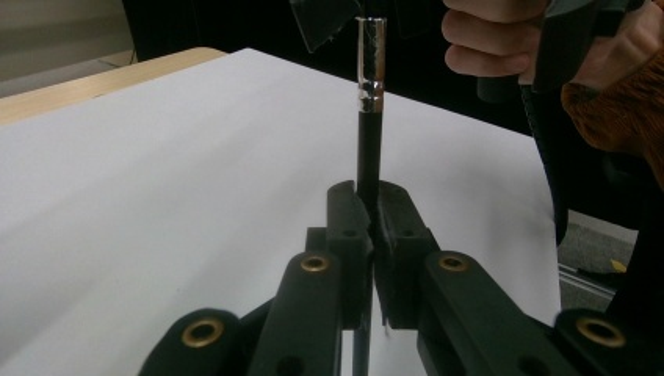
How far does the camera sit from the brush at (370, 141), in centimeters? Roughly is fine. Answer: 9 cm
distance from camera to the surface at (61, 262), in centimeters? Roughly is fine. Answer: 22 cm
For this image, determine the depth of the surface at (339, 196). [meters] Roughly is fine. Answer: 0.10 m
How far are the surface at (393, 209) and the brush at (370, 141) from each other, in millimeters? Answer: 19 mm
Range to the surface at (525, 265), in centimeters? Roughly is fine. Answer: 28 cm
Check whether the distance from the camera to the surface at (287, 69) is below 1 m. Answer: yes
